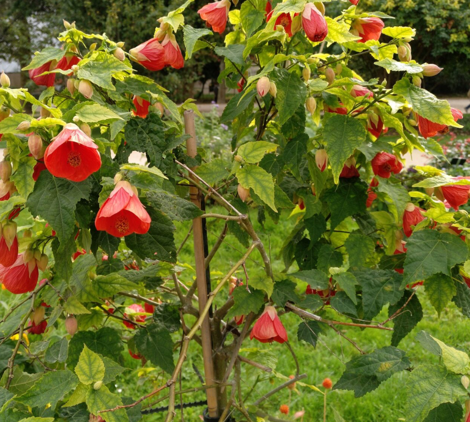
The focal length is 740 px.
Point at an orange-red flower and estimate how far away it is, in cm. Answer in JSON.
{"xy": [72, 155], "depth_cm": 81.7}
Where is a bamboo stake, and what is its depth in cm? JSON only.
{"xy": [201, 275], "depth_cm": 112.1}
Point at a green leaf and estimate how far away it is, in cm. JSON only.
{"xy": [371, 369], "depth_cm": 95.8}
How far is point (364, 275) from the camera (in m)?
1.039
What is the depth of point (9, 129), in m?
0.829
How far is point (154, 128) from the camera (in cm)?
96.8
